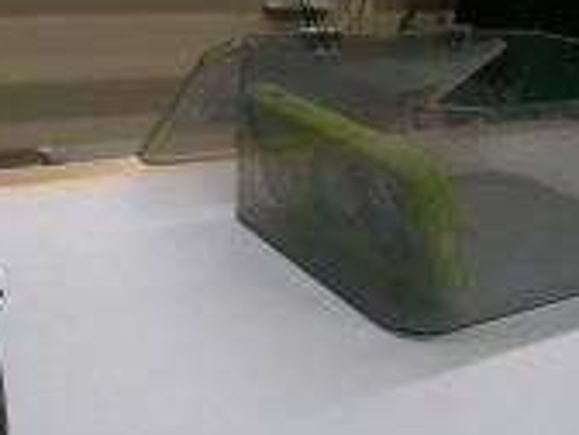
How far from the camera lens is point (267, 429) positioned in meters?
0.247

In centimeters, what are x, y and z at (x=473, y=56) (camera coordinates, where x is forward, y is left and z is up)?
(49.8, -12.1, 10.5)

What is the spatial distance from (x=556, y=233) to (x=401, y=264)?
8.0 cm

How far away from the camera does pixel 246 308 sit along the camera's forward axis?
1.069 ft

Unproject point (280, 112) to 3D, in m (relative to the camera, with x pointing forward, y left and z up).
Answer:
(0.362, 0.004, 0.050)

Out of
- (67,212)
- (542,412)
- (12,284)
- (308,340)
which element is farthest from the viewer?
(67,212)

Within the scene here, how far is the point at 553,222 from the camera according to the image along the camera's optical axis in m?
0.327

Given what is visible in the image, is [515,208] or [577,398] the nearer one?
[577,398]

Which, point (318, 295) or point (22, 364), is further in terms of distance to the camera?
point (318, 295)

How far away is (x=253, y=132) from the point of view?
0.388 meters

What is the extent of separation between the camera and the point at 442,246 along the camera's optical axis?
11.71 inches

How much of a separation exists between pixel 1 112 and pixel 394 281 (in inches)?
51.87

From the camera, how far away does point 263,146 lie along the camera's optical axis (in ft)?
1.247

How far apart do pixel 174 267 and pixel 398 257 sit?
0.115 m

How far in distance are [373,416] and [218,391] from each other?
56mm

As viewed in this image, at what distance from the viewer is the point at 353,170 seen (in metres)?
0.315

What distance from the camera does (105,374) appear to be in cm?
27.0

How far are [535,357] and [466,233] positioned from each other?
59 millimetres

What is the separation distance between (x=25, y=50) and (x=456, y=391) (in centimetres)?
134.0

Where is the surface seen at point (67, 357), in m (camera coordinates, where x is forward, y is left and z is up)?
(0.278, 0.084, -0.053)

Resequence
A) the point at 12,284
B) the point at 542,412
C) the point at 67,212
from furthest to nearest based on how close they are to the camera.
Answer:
the point at 67,212, the point at 12,284, the point at 542,412

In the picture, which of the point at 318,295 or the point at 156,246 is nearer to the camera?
the point at 318,295

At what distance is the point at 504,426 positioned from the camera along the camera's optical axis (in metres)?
0.259
